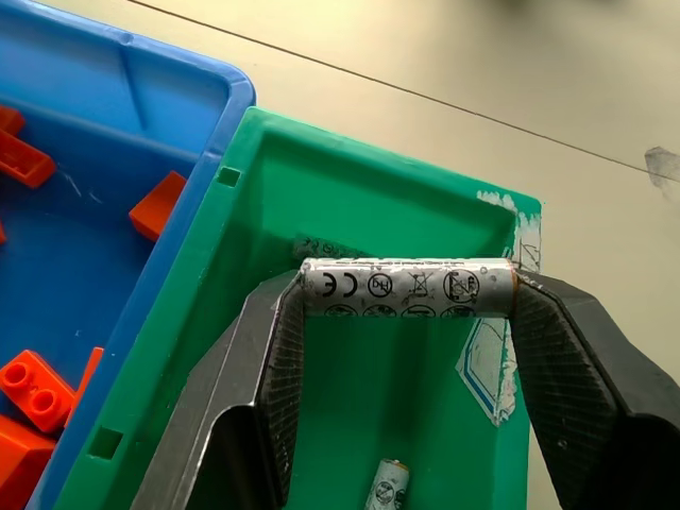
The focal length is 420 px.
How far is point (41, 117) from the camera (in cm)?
21.0
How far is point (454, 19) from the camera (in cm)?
33.0
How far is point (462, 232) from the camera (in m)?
0.165
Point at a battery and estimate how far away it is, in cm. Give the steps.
Position in the image: (408, 289)
Edge pixels: (407, 259), (407, 316)
Apparent size = 316 - 259 = 57 px
Real size ≈ 1.3 cm
Depth = focal length × real size / apparent size = 420 × 1.3 / 57 = 9.6 cm
